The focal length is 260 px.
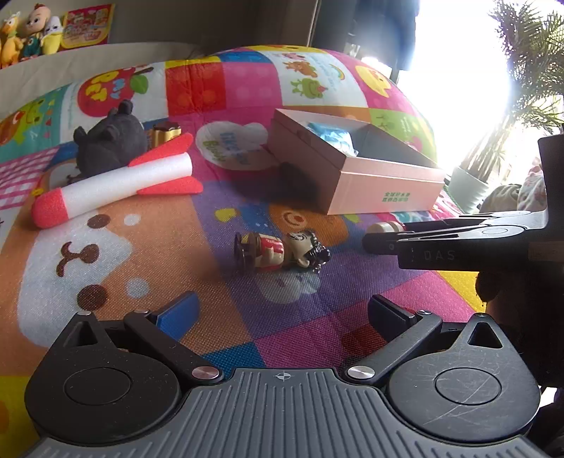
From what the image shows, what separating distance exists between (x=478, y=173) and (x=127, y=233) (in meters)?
1.973

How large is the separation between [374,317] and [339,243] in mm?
122

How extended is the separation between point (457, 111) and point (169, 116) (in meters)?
2.436

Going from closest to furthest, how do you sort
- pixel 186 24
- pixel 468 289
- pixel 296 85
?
pixel 468 289, pixel 296 85, pixel 186 24

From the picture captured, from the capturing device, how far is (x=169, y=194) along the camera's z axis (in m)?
0.250

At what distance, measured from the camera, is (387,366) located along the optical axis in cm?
6.4

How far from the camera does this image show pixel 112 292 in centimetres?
14.4

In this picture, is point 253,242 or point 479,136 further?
point 479,136

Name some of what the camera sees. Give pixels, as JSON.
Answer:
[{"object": "little doll keyring", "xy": [282, 252]}]

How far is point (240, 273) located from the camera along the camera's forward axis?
18.7 cm

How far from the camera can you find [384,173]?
10.76 inches

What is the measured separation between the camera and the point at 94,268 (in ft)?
0.505

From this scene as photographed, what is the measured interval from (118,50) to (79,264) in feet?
3.289

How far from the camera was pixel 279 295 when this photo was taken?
0.177 metres

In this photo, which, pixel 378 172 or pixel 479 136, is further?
pixel 479 136

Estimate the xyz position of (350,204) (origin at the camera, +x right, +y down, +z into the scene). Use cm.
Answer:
(7.5, -3.1, 28.3)

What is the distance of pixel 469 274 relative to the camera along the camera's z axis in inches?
9.68

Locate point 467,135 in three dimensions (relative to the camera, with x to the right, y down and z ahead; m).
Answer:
(1.616, -0.850, 1.771)
